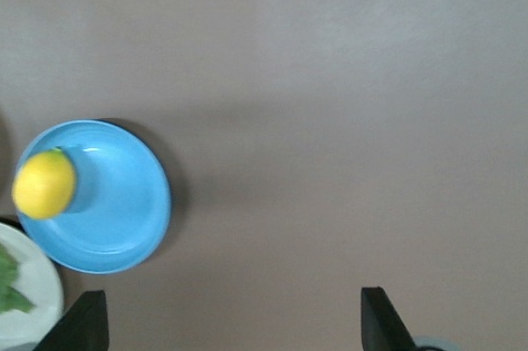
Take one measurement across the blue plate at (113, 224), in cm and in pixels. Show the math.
Real size ≈ 19.4 cm
Opposite edges: (93, 120), (93, 272)
Apparent size = 272 − 120 = 152 px
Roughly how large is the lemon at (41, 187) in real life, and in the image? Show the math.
Real size ≈ 7.5 cm
Opposite edges: (16, 204), (73, 166)
Apparent size = √((73 − 16)² + (204 − 166)²) = 69 px
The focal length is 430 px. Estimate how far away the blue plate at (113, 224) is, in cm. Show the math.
Distance = focal length × real size ÷ apparent size = 430 × 19.4 ÷ 152 = 54.9 cm
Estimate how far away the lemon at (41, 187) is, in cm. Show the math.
Distance = focal length × real size ÷ apparent size = 430 × 7.5 ÷ 69 = 46.7 cm
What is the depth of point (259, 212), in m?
0.540
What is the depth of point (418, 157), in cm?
51.2
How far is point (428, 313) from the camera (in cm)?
54.2
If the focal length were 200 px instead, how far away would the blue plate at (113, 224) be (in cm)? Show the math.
Distance = focal length × real size ÷ apparent size = 200 × 19.4 ÷ 152 = 25.5 cm
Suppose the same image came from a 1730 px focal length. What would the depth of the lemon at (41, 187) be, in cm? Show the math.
Distance = focal length × real size ÷ apparent size = 1730 × 7.5 ÷ 69 = 188.0 cm
